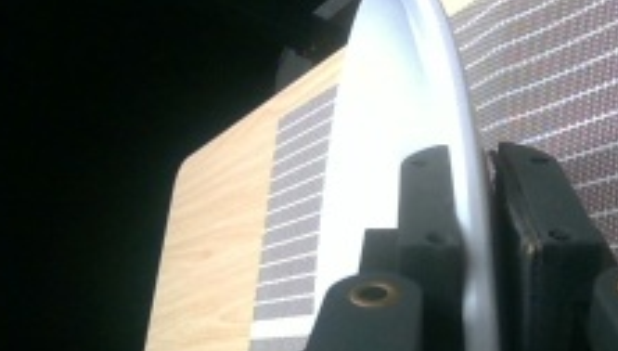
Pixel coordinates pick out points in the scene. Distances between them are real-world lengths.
1. Any idea how far point (x=40, y=271) is from point (x=307, y=310)? Use a full sentence.
The 3D distance between point (x=40, y=271) and point (x=307, y=310) comes to 107.3 centimeters.
2. What's the depth of point (x=307, y=310) in this frame? Use a full sentence.
From where the picture was taken, point (x=307, y=310) is about 37.1 centimeters away.
3. How far off is point (x=40, y=271) from whoever took this picture? Use a full sentence.
Looking through the camera, point (x=40, y=271) is about 130.5 centimeters away.
4. In terms of distance from the camera, by what margin does point (x=224, y=40) exceed point (x=282, y=238)? Use a full sentence.
The difference in camera distance, point (x=224, y=40) minus point (x=282, y=238), is 120.0 centimeters.
5. Between point (x=282, y=238) and point (x=597, y=344), how far is it? Use a full sentence.
The real-world distance between point (x=597, y=344) and point (x=282, y=238) is approximately 36.1 centimeters.
6. So which is further, point (x=577, y=82) or point (x=574, y=341)? Use a full sentence.
Out of point (x=577, y=82) and point (x=574, y=341), the one further from the camera is point (x=577, y=82).
7. How far from point (x=574, y=341) is point (x=577, y=82)? Use a full sentence.
Point (x=574, y=341) lies at a distance from point (x=577, y=82) of about 18.4 centimeters.
